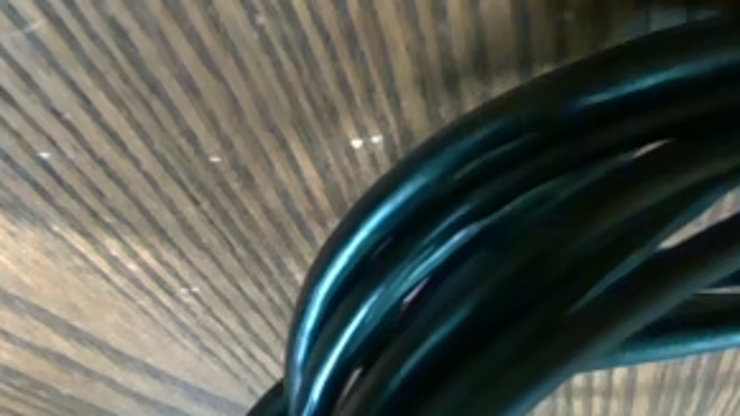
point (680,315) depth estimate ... 77 mm
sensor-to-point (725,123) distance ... 79 mm
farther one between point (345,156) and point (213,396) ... point (213,396)
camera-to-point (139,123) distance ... 88 mm
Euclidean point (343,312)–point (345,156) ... 19 mm
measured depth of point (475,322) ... 78 mm
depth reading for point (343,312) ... 89 mm
